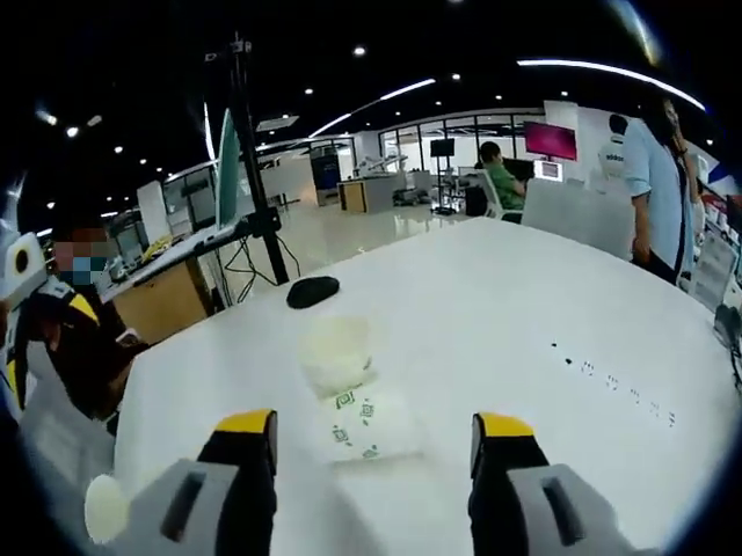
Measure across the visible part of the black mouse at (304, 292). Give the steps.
Real size ≈ 9.7 cm
Endpoints: (288, 301), (334, 278)
Size in pixels = √((334 − 288)² + (301 − 278)²) = 51 px
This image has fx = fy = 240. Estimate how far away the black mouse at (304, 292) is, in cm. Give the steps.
Distance from the camera = focal length × real size / size in pixels = 240 × 9.7 / 51 = 45.6 cm
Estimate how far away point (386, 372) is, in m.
0.27
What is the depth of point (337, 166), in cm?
517.2
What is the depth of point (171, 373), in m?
0.28
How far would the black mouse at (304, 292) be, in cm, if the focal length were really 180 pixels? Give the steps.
Distance from the camera = focal length × real size / size in pixels = 180 × 9.7 / 51 = 34.2 cm
